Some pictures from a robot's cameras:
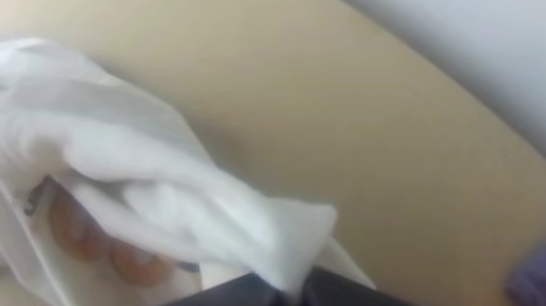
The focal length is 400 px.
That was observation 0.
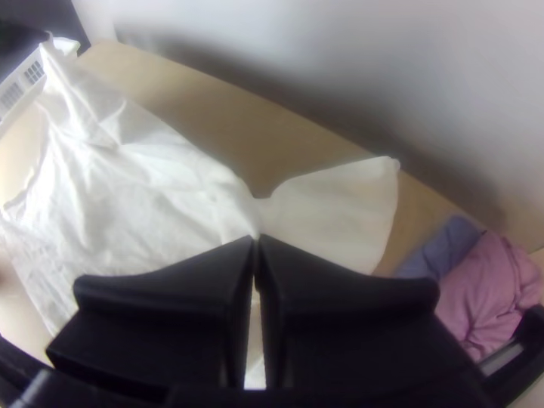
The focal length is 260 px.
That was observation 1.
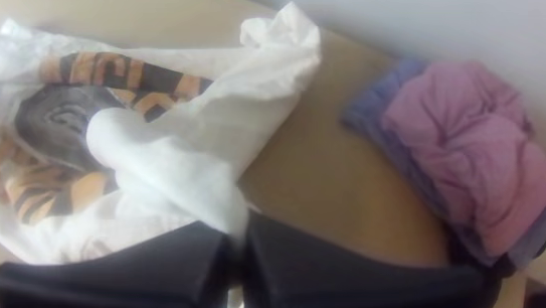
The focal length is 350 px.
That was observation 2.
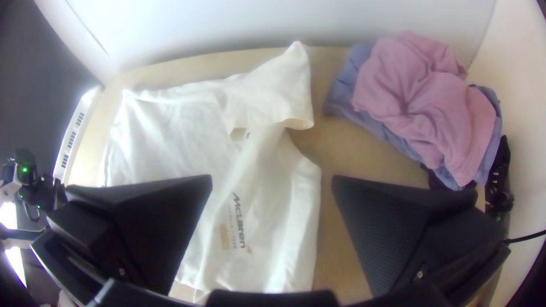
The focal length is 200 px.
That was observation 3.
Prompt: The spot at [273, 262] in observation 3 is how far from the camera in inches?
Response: 9.0 inches

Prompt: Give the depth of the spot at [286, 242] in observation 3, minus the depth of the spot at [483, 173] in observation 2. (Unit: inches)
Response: -2.7 inches

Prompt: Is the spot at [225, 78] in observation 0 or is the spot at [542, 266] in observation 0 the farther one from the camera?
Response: The spot at [225, 78] in observation 0

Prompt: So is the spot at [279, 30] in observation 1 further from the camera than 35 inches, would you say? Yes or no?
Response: No

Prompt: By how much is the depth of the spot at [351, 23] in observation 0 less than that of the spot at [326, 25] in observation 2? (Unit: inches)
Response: 10.9 inches

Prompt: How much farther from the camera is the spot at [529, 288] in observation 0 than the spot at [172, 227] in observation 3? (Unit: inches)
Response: 8.5 inches

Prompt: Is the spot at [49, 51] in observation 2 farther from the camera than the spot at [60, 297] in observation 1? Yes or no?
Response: Yes

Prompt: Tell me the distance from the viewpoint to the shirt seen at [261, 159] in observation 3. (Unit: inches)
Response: 11.4 inches

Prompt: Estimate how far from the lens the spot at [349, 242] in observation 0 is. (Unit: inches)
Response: 12.1 inches

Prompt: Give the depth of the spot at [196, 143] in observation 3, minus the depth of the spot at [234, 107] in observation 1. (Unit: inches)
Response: -2.5 inches

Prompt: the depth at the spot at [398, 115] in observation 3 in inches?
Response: 8.3 inches

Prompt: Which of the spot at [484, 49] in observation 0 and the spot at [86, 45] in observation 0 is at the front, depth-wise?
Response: The spot at [86, 45] in observation 0

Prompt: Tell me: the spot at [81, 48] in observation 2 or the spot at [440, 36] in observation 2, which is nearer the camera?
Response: The spot at [81, 48] in observation 2

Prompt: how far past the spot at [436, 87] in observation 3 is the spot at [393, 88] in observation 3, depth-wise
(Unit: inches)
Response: 1.7 inches

